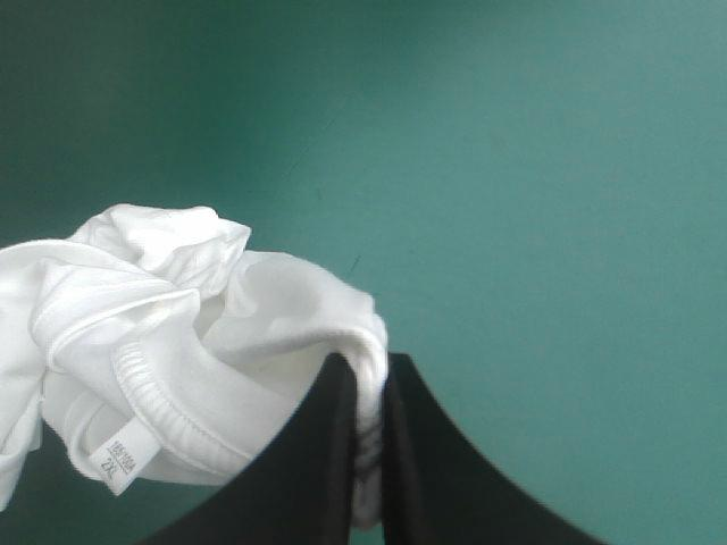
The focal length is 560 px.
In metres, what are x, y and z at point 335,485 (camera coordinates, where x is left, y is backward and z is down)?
(0.003, -0.072, 0.031)

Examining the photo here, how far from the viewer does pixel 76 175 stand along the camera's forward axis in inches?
15.29

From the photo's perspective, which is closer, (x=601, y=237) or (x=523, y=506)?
(x=523, y=506)

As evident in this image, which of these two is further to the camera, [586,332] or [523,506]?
[586,332]

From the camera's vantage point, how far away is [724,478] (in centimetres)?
34.0

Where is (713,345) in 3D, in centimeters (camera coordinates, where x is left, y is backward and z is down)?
(-22.5, -36.3, 6.4)

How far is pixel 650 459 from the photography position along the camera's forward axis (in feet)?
1.124

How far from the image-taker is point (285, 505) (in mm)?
66

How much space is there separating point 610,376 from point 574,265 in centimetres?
7.4

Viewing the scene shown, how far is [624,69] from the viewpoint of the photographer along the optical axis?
1.373 feet

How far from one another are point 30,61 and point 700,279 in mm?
494

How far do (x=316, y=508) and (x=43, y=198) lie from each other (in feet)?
1.265

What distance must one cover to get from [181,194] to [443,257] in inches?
7.24

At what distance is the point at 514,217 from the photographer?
1.264 ft

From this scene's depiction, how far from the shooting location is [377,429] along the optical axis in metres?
0.106

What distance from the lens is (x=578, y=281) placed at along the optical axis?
373 millimetres

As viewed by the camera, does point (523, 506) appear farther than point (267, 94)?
No
